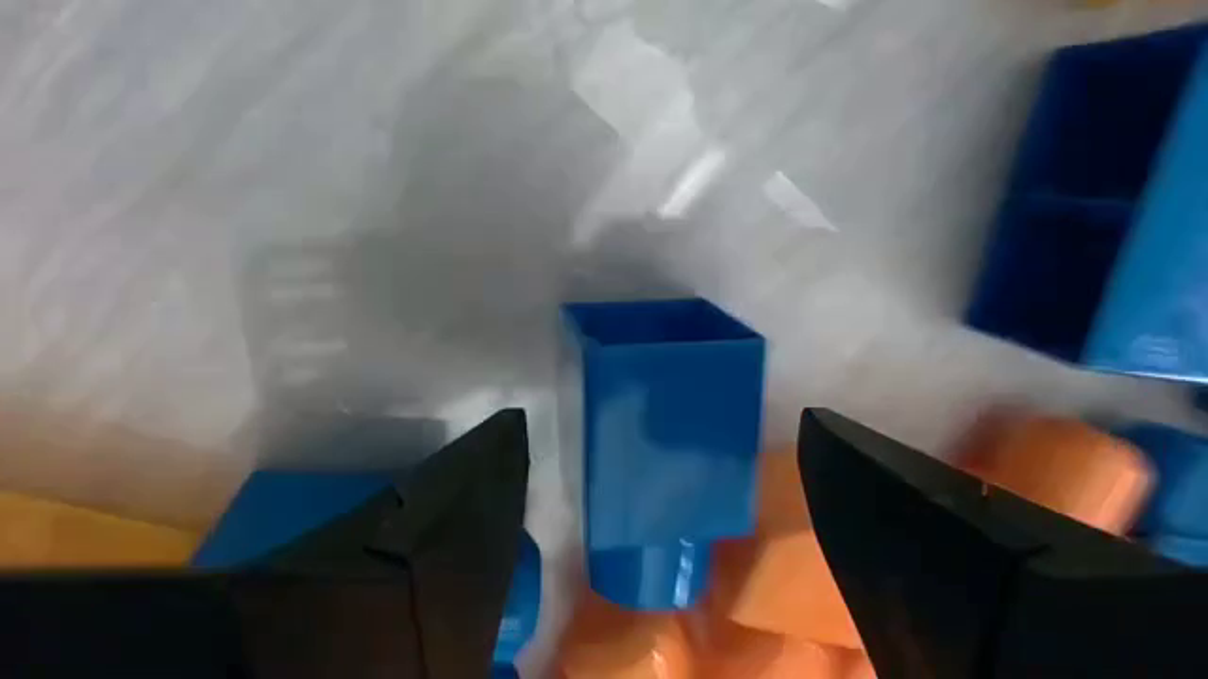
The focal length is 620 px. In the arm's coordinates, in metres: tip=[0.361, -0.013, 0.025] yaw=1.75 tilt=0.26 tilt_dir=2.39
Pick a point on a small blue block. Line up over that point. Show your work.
Small blue block: at (665, 495)
Spot straight below the gripper: (661, 441)
Offset right in the picture ~ 0.000 m
Offset up in the picture ~ -0.009 m
Picture right, in the arm's axes = (cos(yaw), sin(yaw)) = (cos(1.75), sin(1.75)) = (-0.178, 0.984)
Picture up, in the arm's axes = (-sin(yaw), cos(yaw)) = (-0.984, -0.178)
Move = offset right * picture right + offset up * picture up = 0.000 * (-0.178, 0.984) + (-0.009) * (-0.984, -0.178) = (0.009, 0.002) m
Target = tip + move = (0.361, -0.013) + (0.009, 0.002) = (0.370, -0.011) m
Length of the move = sqrt(0.009**2 + 0.002**2) = 0.009 m
Already lined up (within 0.02 m)? 0.009 < 0.02, so yes
